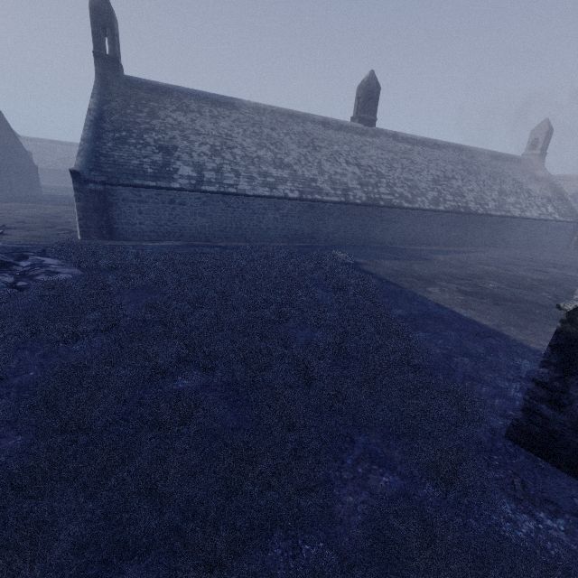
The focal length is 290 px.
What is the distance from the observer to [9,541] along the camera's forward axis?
2.40 m

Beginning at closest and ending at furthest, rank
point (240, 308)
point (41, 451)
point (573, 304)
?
1. point (41, 451)
2. point (573, 304)
3. point (240, 308)

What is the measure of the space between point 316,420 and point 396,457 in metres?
1.17

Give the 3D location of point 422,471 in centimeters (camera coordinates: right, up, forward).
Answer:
(158, -217, 342)

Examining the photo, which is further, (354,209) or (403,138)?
(403,138)

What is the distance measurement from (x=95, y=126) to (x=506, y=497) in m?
20.9

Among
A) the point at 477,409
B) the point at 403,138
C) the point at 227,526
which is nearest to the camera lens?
the point at 227,526

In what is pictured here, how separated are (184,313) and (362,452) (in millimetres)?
4764

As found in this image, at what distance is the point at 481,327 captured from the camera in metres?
8.52

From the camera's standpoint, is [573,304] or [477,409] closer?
[573,304]

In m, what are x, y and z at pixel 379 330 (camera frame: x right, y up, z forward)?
(2.26, -1.02, 7.20)

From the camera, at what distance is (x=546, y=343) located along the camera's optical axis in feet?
25.8

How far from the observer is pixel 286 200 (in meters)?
17.9

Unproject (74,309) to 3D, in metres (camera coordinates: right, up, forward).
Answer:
(-4.76, -0.45, 6.41)

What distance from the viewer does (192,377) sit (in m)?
4.96

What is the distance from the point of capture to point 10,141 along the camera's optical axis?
30.2 m

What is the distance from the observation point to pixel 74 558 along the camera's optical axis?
235 cm

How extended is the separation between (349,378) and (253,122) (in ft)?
66.7

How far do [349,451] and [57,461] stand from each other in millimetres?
3451

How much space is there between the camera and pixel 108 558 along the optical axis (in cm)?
248

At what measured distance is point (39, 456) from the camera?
3174mm

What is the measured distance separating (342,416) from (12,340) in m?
6.21

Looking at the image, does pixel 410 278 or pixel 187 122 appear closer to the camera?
pixel 410 278
